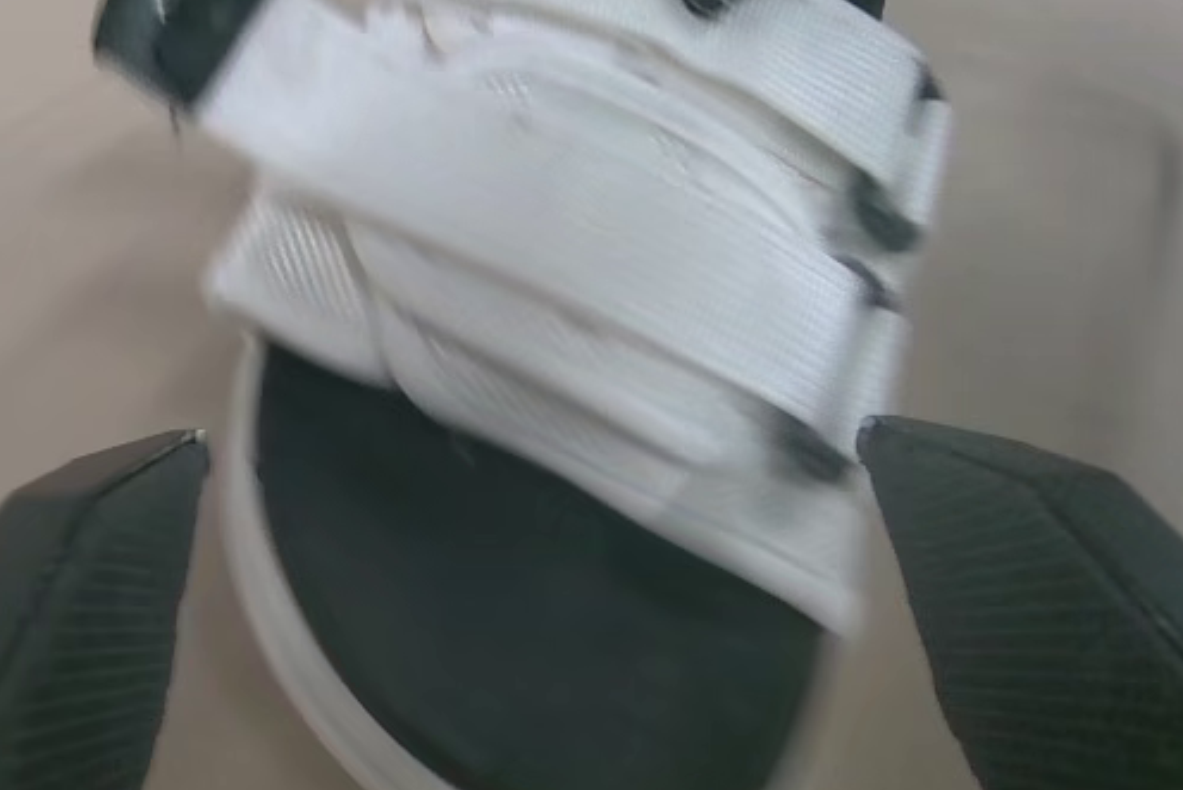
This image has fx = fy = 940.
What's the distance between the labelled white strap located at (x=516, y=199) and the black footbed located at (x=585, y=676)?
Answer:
69 millimetres
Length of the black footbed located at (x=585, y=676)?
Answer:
71 millimetres end to end.
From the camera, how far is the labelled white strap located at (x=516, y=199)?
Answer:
140 millimetres from the camera.
